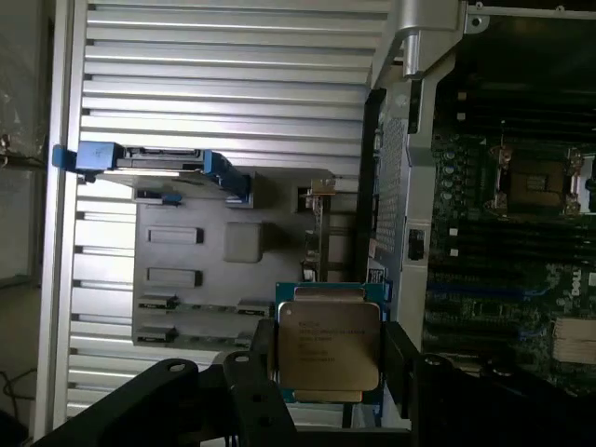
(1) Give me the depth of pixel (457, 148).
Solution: 379 mm.
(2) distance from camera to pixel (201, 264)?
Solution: 407 mm.
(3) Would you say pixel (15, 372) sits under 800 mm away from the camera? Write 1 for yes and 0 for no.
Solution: 0
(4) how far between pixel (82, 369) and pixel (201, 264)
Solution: 193 mm.
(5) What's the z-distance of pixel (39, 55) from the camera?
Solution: 1179 mm.
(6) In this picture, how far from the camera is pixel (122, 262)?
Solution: 420 mm.
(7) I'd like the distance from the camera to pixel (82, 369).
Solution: 425 mm.
